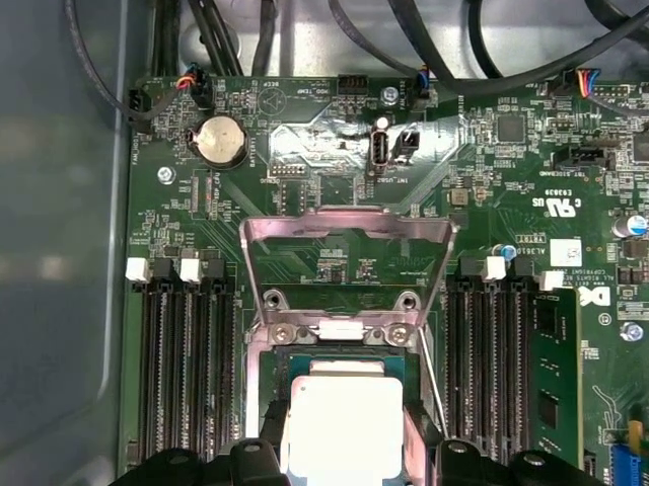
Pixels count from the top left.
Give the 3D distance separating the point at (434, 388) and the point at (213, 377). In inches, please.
3.5 inches.
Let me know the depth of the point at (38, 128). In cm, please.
12.2 centimetres.
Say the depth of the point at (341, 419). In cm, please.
14.9 centimetres.
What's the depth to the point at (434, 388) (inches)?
6.4 inches.
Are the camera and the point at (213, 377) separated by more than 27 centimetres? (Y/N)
N.
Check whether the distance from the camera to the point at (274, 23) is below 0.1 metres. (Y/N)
N.
